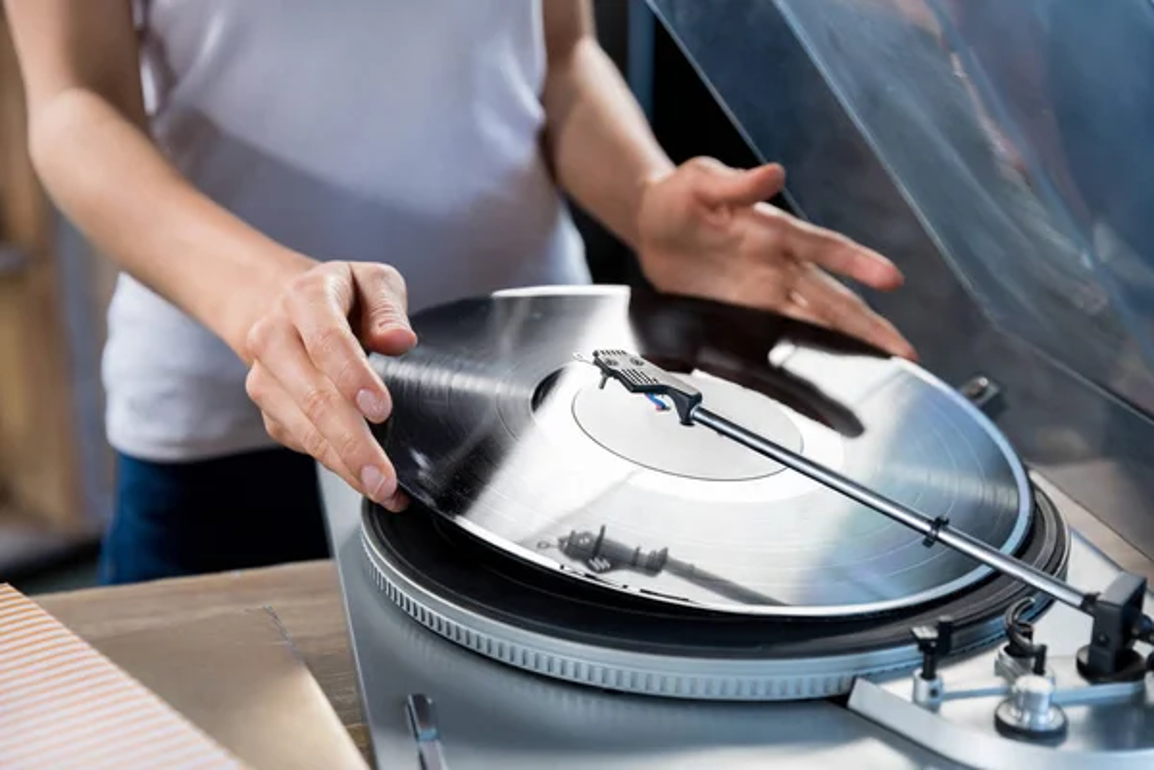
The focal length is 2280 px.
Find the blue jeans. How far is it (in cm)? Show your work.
Location: (212, 516)
Edges: (106, 534), (320, 501)
Apparent span = √((320 - 106)² + (534 - 501)²) = 217 px
Physical span ≈ 13.7 cm
Depth = focal length · physical span / apparent span = 2280 · 13.7 / 217 = 143.9 cm
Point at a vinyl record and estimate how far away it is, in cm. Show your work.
Location: (697, 480)
Edges: (385, 382), (1026, 514)
Apparent span = √((1026 - 385)² + (514 - 382)²) = 654 px
Physical span ≈ 30.2 cm
Depth = focal length · physical span / apparent span = 2280 · 30.2 / 654 = 105.3 cm
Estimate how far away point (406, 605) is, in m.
0.976
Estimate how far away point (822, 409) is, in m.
1.142
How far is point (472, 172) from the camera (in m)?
1.433
